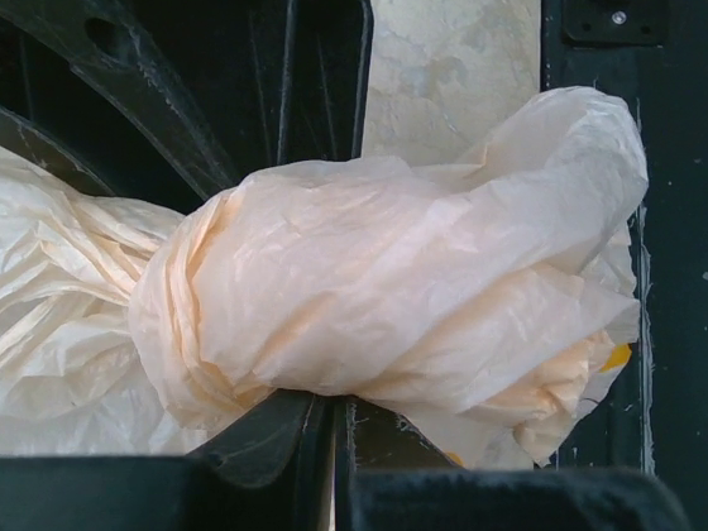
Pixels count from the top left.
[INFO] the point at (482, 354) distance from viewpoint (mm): 100
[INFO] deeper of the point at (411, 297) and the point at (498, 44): point at (498, 44)
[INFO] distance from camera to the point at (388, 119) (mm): 376
